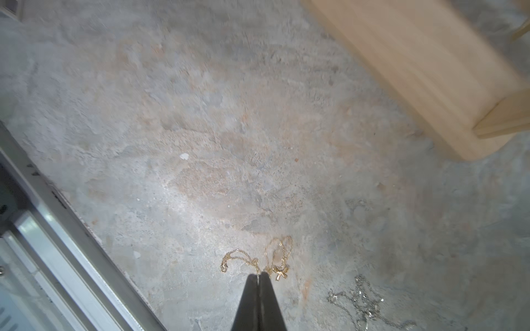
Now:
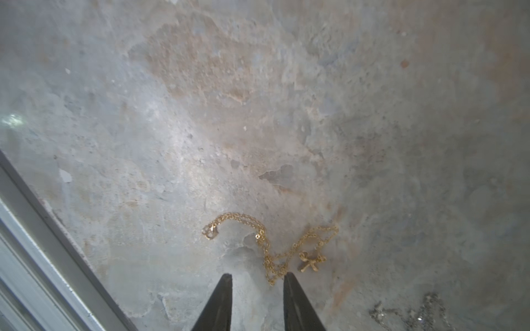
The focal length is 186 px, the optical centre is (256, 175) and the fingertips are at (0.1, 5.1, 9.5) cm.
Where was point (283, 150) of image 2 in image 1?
[250, 212]
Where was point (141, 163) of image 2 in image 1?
[178, 237]
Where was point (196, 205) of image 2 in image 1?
[210, 254]
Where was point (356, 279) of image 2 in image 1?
[311, 277]
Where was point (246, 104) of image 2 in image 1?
[227, 194]
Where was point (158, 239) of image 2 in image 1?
[191, 280]
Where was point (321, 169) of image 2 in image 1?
[272, 217]
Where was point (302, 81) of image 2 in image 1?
[251, 178]
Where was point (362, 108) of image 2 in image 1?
[283, 183]
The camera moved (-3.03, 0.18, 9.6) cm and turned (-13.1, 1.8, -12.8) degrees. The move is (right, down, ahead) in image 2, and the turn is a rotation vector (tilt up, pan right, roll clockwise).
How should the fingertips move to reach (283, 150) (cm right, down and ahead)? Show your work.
In image 1: (250, 212)
Lens distortion: small
Corrected for the turn = (250, 212) rotated by (13.1, -1.8, 12.8) degrees = (241, 167)
Shift in x = 241 - 283 = -42 px
Pixels from centre = 241 - 256 = -15 px
Depth = (focal length * move right - pixels from centre * move ahead) / shift = (186 * (-3.03) - (-15) * 9.6) / (-42) = (-563.58 - (-144)) / (-42) = -419.58 / (-42) = 10.0 cm
Right of the camera ≈ 1.4 cm
Down from the camera ≈ -1.2 cm
From the fingertips = (right, down, depth) - fingertips = (1.4, -1.2, 10.0) - (0.1, 5.1, 9.5) = (1.3, -6.3, 0.5) cm
Would closing now pinch that exact spot? no
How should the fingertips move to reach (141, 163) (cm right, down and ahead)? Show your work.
In image 1: (178, 237)
Lens distortion: small
Corrected for the turn = (178, 237) rotated by (13.1, -1.8, 12.8) degrees = (167, 175)
Shift in x = 167 - 141 = 26 px
Pixels from centre = 167 - 256 = -89 px
Depth = (focal length * move right - pixels from centre * move ahead) / shift = (186 * (-3.03) - (-89) * 9.6) / 26 = (-563.58 - (-854.4)) / 26 = 290.82 / 26 = 11.2 cm
Right of the camera = (x - centre x) * depth / focal length = (141 - 256) * 11.2 / 186 = -6.9 cm
Down from the camera = (y - centre y) * depth / focal length = (163 - 175) * 11.2 / 186 = -0.7 cm
From the fingertips = (right, down, depth) - fingertips = (-6.9, -0.7, 11.2) - (0.1, 5.1, 9.5) = (-7.0, -5.8, 1.7) cm
Would closing now pinch that exact spot? no
